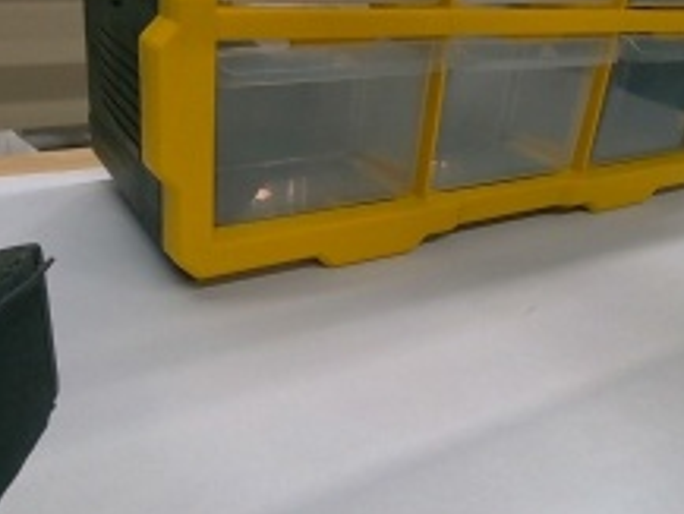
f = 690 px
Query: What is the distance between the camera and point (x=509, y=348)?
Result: Point (x=509, y=348) sits about 283 millimeters away.
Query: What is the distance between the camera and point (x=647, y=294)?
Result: Point (x=647, y=294) sits about 336 millimeters away.
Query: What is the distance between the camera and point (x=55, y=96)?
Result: Point (x=55, y=96) sits about 1279 millimeters away.
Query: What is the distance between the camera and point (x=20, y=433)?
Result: Point (x=20, y=433) sits about 85 millimeters away.
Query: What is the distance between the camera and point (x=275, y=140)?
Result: Point (x=275, y=140) sits about 299 millimeters away.
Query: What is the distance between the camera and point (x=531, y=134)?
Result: Point (x=531, y=134) sits about 387 millimeters away.
